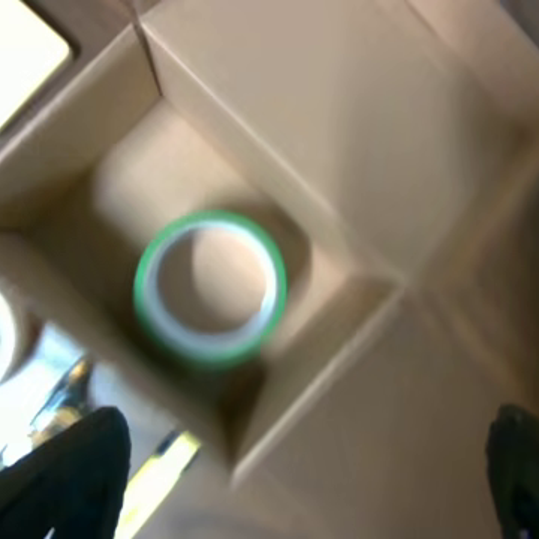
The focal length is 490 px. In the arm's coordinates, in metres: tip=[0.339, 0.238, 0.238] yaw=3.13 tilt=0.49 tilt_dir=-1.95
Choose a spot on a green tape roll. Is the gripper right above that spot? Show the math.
Green tape roll: at (216, 351)
Spot straight below the gripper: (239, 326)
Offset right in the image ≈ -0.016 m
Offset up in the image ≈ -0.014 m
Image right, in the arm's axes = (cos(yaw), sin(yaw)) = (cos(3.13), sin(3.13)) = (-1.000, 0.012)
Image up, in the arm's axes = (-sin(yaw), cos(yaw)) = (-0.012, -1.000)
Move = offset right × image right + offset up × image up = -0.016 × (-1.000, 0.012) + (-0.014) × (-0.012, -1.000) = (0.016, 0.014) m
Goal = tip + move = (0.339, 0.238) + (0.016, 0.014) = (0.355, 0.252) m
Length of the move = √(0.016² + 0.014²) = 0.021 m
Lined up (within 0.02 m)? 0.021 ≥ 0.02, so no
